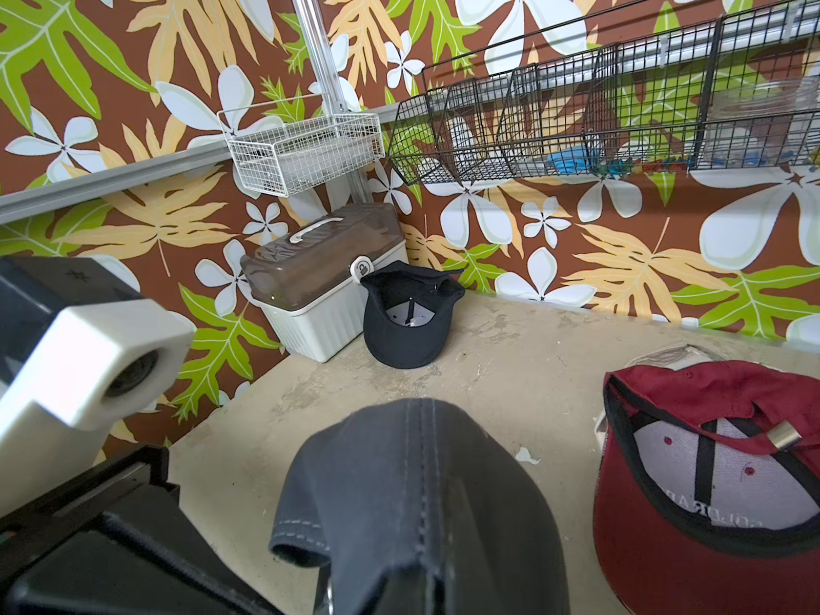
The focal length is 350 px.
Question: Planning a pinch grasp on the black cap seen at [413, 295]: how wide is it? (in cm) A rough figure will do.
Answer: Roughly 17 cm

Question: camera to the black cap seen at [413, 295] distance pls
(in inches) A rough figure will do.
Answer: Roughly 31 in

